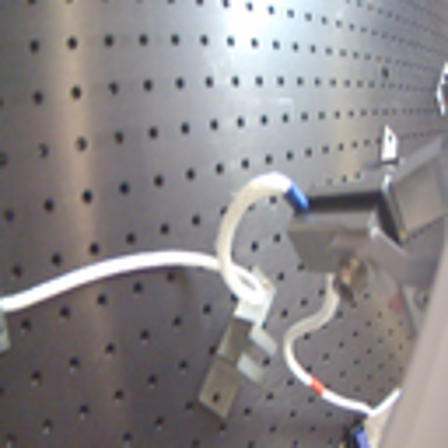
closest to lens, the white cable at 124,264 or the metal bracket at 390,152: the white cable
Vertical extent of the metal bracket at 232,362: 2.8 cm
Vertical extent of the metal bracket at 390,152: 2.1 cm
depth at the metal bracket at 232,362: 25.0 cm
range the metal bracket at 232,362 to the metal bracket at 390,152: 27.9 cm
